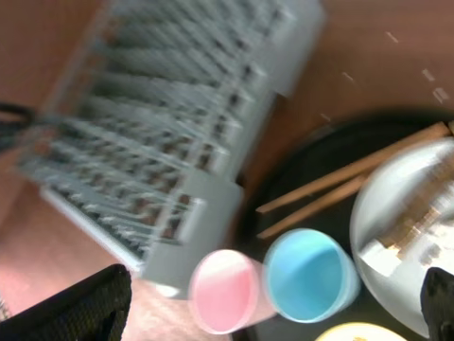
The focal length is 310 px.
**Question:** Does the part of the round black tray at (345,141) lie within pixel columns width / 2 to width?
(A) no
(B) yes
**Answer:** B

**Question:** Should the camera swing left or right to bring the round black tray at (345,141) toward the centre of the view?
(A) left
(B) right
**Answer:** B

